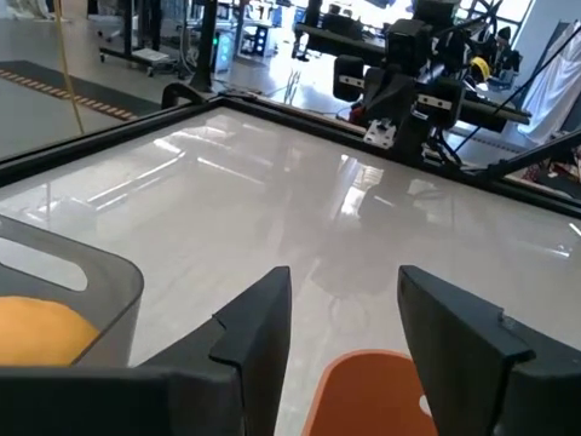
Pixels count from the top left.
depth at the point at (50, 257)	31.4 cm
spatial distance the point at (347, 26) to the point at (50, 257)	132.4 cm
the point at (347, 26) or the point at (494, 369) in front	the point at (494, 369)
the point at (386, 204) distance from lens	54.4 cm
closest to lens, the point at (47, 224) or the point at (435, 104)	the point at (47, 224)
